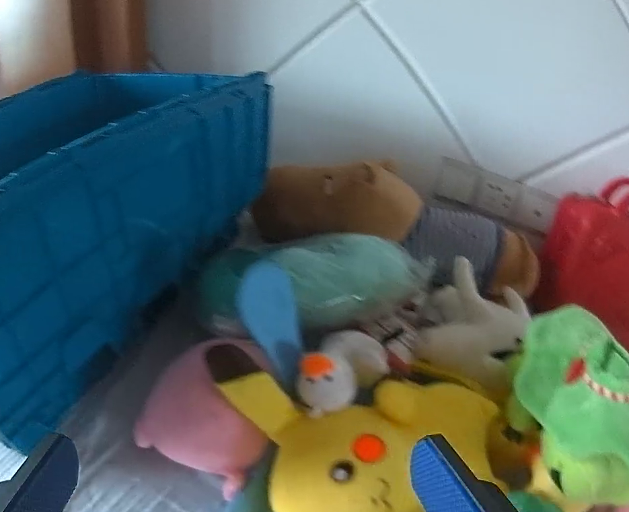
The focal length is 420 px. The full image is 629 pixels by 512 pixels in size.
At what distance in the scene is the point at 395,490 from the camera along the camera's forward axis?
0.286 m

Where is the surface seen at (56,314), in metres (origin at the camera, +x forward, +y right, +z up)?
(0.303, -0.219, -0.045)

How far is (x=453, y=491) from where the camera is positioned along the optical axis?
0.087 m

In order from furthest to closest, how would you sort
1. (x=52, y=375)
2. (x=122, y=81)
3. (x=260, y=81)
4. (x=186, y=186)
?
1. (x=122, y=81)
2. (x=260, y=81)
3. (x=186, y=186)
4. (x=52, y=375)

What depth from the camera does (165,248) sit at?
438mm

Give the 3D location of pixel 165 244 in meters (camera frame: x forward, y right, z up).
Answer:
(0.437, -0.162, 0.015)

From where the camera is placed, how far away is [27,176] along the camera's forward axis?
0.260 metres

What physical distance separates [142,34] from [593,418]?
0.942m

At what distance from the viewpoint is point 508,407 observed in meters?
0.364

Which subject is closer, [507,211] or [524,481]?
[524,481]

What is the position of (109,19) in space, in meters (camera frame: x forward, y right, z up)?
(0.681, -0.388, 0.506)

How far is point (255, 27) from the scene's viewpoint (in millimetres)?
725

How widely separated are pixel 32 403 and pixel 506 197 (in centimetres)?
79.3

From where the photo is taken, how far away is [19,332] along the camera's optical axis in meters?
0.266

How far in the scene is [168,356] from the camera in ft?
1.664

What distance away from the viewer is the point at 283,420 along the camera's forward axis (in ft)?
1.078

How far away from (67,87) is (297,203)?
1.599 feet

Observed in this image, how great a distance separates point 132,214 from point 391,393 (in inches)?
11.35

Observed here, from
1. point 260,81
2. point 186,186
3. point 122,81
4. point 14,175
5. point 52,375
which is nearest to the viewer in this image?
point 14,175

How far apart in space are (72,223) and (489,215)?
2.307 feet

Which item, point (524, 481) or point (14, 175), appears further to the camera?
point (524, 481)

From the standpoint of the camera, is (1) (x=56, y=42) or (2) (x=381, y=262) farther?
(1) (x=56, y=42)

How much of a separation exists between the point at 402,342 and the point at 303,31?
1.896ft
